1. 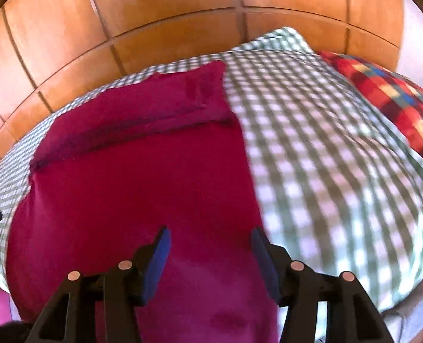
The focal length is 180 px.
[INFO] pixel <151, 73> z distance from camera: 41.0 cm
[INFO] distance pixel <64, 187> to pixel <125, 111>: 15.1 cm
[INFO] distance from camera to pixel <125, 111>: 24.7 cm
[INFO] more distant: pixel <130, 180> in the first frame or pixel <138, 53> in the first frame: pixel <138, 53> in the first frame
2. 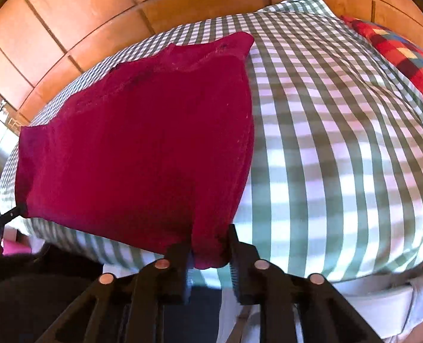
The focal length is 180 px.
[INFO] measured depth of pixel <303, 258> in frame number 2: 11.1 cm
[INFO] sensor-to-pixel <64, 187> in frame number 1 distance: 21.1 cm
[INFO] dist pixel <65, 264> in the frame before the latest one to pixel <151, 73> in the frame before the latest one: 45.4 cm
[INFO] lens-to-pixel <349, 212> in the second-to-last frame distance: 14.1 cm
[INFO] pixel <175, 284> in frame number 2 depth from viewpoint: 6.3 cm
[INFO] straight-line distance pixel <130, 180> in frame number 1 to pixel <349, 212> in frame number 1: 23.9 cm
